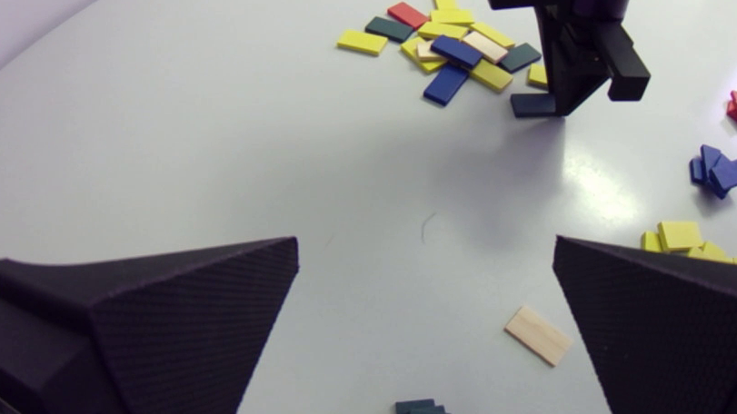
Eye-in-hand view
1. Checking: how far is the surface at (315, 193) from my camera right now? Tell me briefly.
About 0.287 m.
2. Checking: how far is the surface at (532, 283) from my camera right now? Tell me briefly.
About 0.243 m.
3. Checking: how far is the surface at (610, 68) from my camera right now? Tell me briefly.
About 0.191 m.
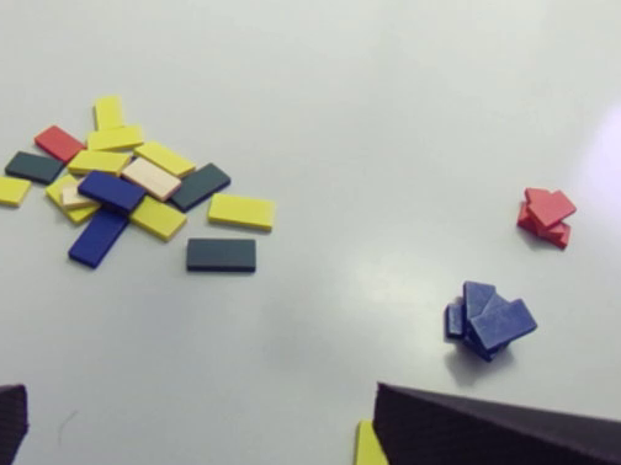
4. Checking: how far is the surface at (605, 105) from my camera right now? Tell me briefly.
About 0.523 m.
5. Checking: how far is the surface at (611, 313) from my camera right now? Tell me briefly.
About 0.356 m.
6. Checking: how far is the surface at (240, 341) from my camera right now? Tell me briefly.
About 0.309 m.
